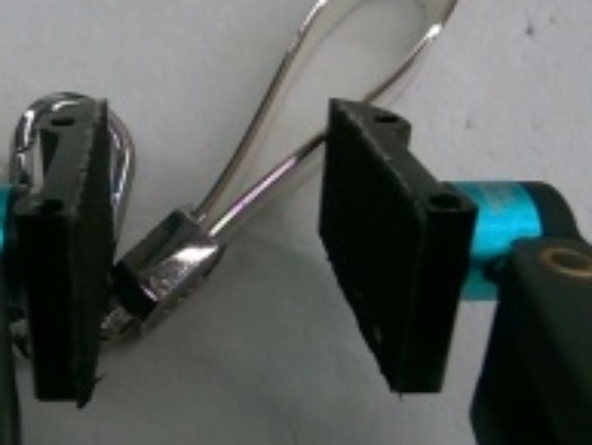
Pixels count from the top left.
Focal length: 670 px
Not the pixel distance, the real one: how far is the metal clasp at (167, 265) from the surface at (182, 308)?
12 mm
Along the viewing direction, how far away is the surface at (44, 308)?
70 mm
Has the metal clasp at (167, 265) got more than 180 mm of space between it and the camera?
no
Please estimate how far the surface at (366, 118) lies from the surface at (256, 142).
26 mm
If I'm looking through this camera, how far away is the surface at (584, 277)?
72 mm
